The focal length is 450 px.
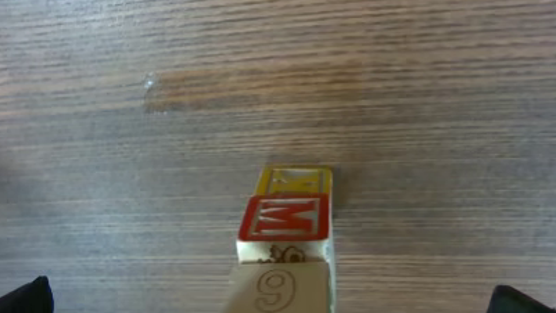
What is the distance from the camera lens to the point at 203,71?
0.184m

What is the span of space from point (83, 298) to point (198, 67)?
151 mm

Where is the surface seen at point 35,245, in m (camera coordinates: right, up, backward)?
(-0.129, -0.047, -0.236)

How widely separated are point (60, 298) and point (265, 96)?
0.554 ft

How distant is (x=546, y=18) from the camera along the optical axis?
16.0 cm

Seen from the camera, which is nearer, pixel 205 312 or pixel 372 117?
pixel 372 117

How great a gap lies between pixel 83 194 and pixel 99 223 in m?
0.017

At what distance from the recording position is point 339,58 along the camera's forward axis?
17.6 centimetres

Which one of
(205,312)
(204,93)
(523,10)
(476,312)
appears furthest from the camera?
(205,312)

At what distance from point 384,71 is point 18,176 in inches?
7.10

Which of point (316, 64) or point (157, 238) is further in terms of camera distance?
point (157, 238)

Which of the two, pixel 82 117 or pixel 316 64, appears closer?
pixel 316 64

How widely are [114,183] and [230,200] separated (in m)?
0.057

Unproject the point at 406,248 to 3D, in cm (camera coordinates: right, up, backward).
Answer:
(5.9, -4.2, -20.8)

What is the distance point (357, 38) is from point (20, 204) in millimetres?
184

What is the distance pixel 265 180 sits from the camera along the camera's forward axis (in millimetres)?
187

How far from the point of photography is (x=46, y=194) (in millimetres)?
221

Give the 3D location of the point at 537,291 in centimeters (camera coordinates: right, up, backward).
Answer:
(11.9, -6.2, -20.9)

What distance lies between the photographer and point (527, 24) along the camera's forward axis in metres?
0.162

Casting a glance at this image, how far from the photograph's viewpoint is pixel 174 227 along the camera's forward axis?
219 mm

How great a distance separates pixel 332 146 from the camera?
0.191 metres

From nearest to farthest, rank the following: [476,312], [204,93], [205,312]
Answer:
[204,93] → [476,312] → [205,312]

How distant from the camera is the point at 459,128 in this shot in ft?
0.594
